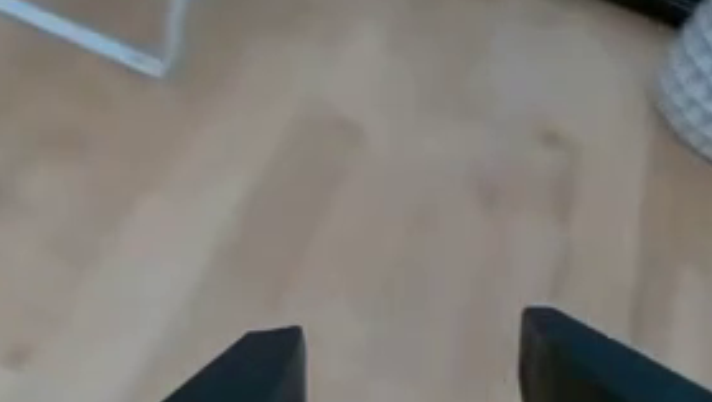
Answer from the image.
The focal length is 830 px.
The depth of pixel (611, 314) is 48.2cm.
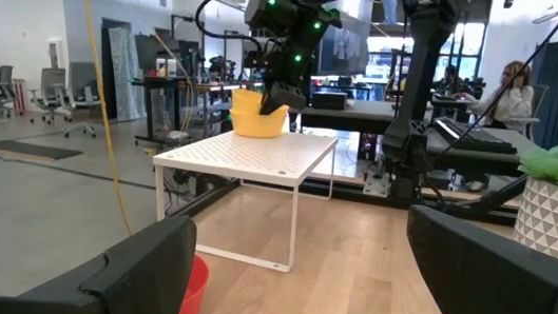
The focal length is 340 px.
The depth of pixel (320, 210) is 67.5cm.
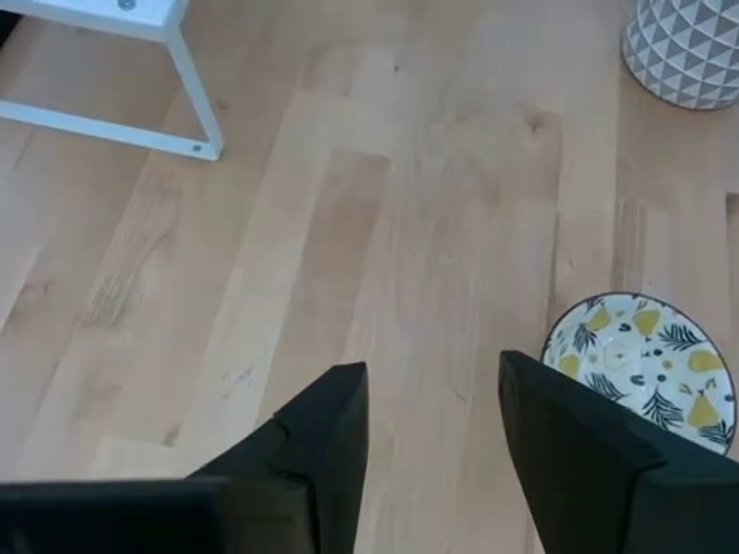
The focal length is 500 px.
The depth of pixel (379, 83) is 43.0cm.
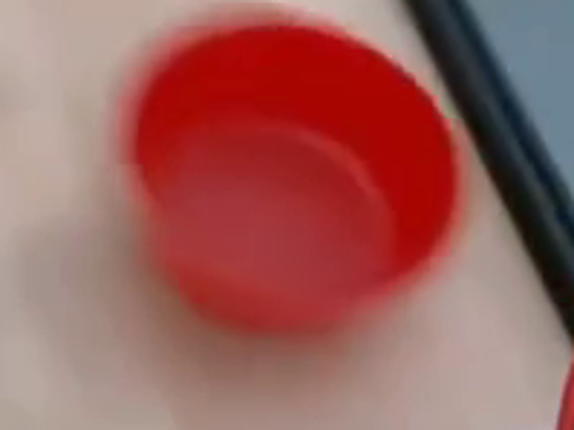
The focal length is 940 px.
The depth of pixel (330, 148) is 37.4cm.
